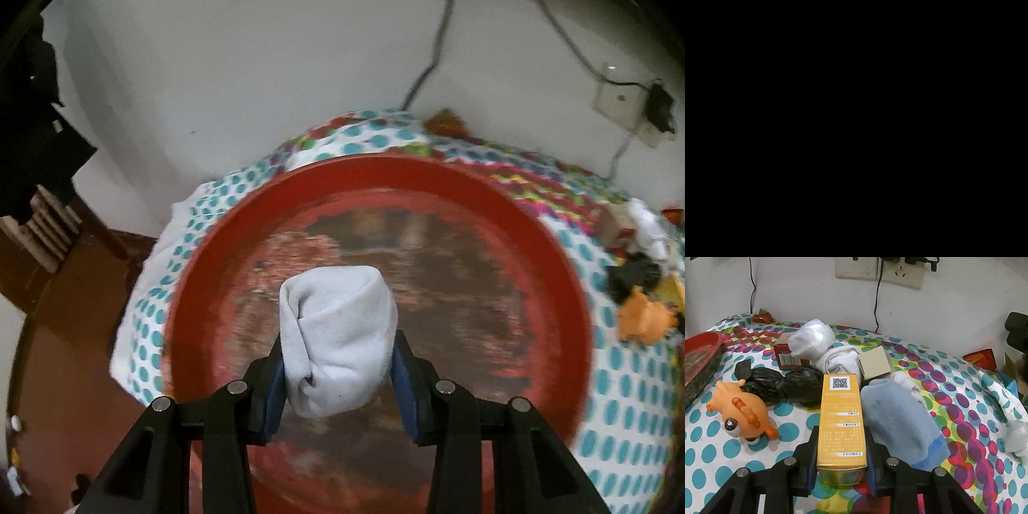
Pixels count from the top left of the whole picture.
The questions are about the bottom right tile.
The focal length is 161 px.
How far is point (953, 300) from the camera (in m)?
0.214
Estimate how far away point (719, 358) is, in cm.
24.5
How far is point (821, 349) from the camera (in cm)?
18.3
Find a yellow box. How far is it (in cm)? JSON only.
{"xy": [841, 424], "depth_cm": 10.5}
